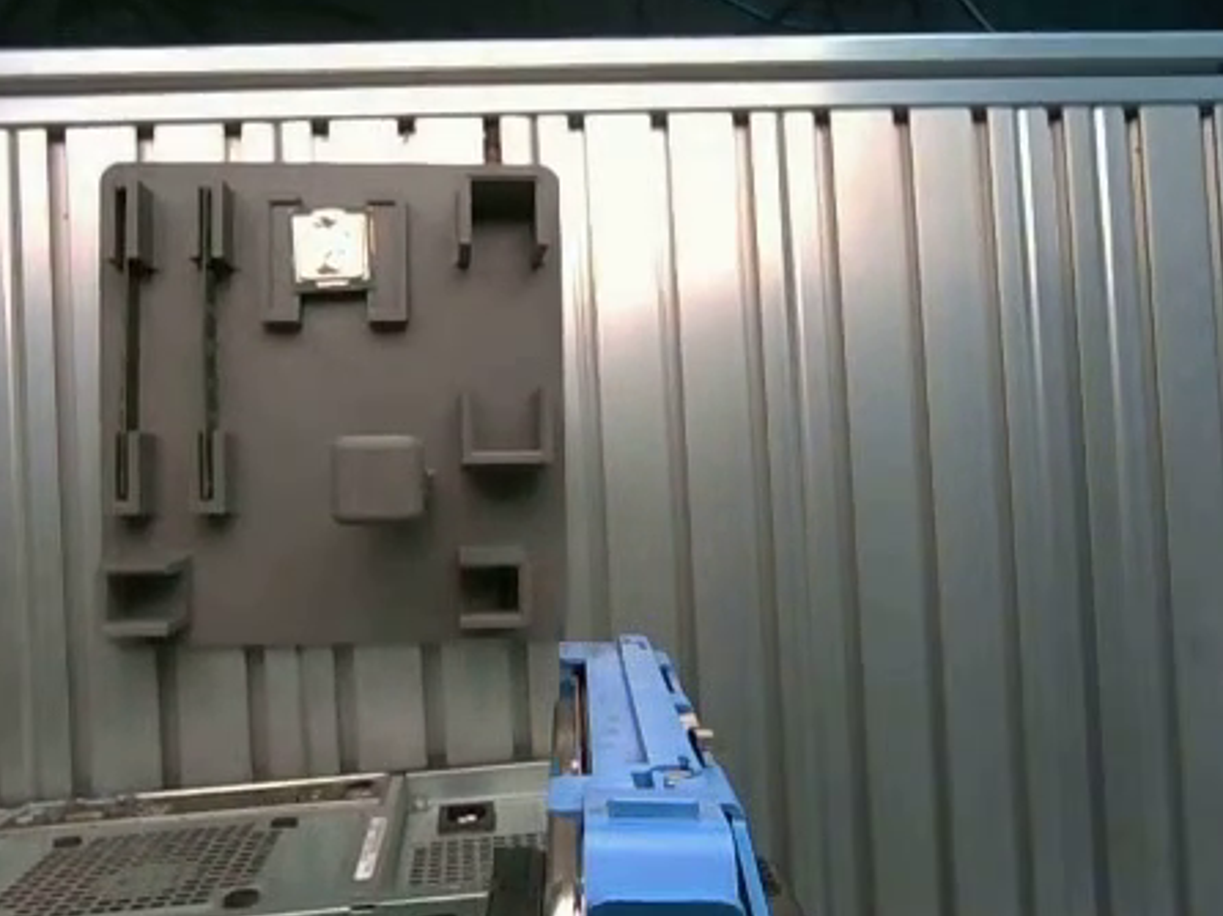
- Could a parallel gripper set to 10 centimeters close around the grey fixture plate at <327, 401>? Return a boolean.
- False
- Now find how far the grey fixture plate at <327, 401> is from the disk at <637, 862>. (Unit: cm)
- Measured in 3D, the distance from the disk at <637, 862> to the grey fixture plate at <327, 401> is 39.6 centimeters.
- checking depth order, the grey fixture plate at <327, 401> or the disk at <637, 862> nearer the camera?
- Between the grey fixture plate at <327, 401> and the disk at <637, 862>, the one more in the foreground is the disk.
